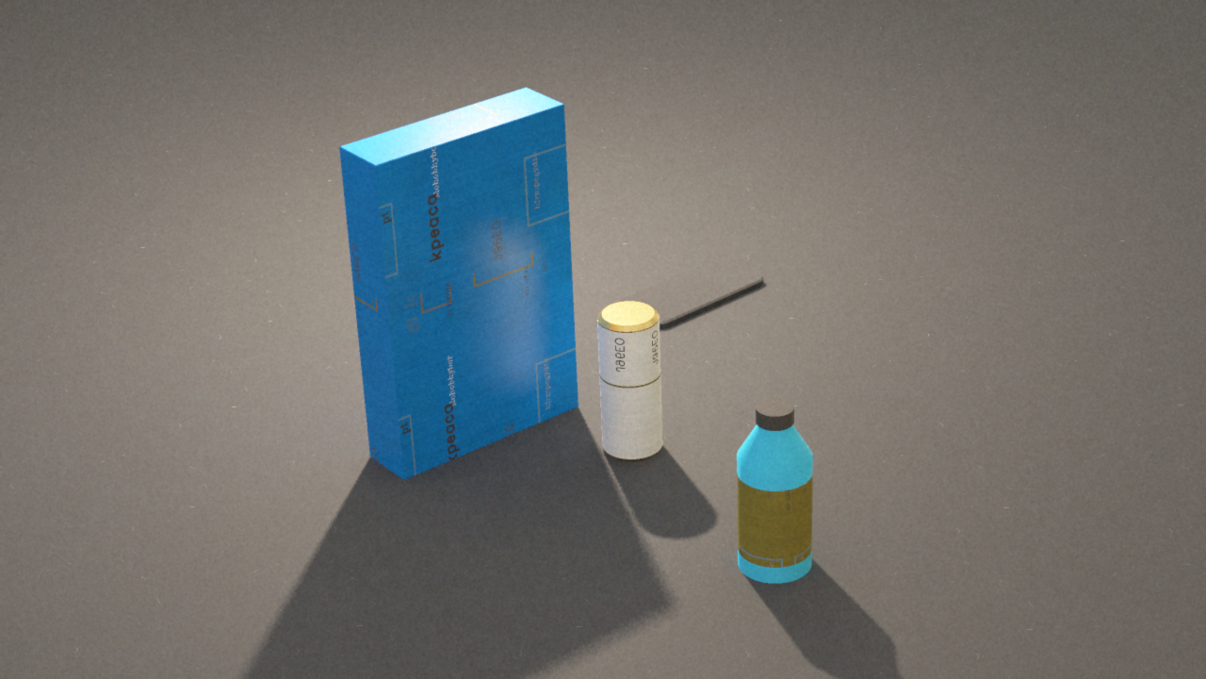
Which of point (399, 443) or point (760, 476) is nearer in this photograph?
point (760, 476)

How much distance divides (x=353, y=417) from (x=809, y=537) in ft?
1.57

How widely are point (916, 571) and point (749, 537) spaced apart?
0.14 metres

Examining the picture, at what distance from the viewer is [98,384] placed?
2.06 metres

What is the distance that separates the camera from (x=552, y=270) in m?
1.90

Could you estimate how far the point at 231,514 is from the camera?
72.55 inches

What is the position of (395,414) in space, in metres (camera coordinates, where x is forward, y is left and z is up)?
(1.854, 0.177, -0.064)

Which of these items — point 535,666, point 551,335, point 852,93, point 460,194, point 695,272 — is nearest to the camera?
point 535,666

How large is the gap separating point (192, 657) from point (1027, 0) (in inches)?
66.35

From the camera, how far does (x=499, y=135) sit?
1813 millimetres

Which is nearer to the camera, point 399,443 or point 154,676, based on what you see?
point 154,676

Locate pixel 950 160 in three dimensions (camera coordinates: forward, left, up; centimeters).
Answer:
(245.0, -39.2, 20.1)

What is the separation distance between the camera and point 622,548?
1.77 metres

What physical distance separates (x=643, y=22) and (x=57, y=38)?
78.7cm

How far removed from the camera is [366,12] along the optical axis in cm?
296.8

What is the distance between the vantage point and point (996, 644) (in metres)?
1.64

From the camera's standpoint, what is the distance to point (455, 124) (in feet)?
5.95
